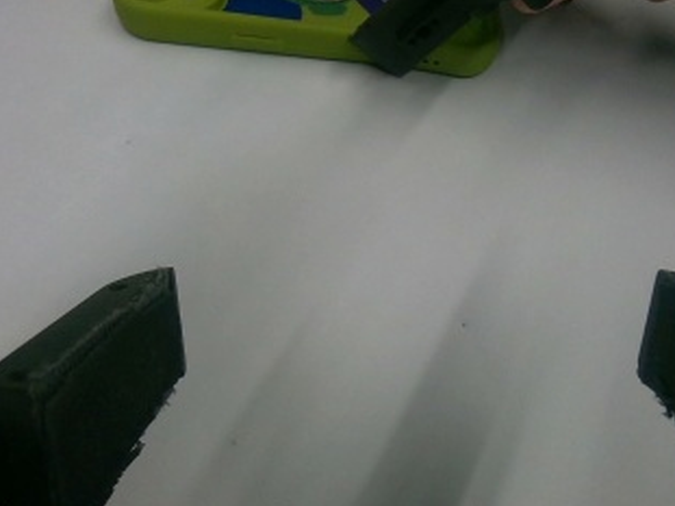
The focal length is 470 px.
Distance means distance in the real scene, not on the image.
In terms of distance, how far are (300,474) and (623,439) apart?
9.2 centimetres

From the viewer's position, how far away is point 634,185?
0.17m

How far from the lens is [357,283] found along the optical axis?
0.14 meters

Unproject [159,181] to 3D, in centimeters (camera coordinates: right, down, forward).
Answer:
(-5.7, -2.3, 15.7)

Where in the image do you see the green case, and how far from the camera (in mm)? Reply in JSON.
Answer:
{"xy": [289, 27], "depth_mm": 180}

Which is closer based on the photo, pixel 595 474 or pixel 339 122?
pixel 595 474

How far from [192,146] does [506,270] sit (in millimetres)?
114

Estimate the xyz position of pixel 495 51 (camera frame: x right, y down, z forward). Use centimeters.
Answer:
(6.5, -8.3, 18.8)

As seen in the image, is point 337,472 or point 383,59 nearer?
point 337,472

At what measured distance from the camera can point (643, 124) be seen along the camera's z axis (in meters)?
0.19

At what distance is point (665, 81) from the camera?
0.20 meters

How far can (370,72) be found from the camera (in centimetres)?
18.7

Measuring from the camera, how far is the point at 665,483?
12.5 cm

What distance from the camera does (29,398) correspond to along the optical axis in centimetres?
5.5

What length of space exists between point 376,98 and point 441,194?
4.8cm

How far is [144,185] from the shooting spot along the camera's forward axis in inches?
6.12

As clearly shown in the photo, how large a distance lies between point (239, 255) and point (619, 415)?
0.12 m

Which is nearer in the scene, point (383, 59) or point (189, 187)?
point (189, 187)
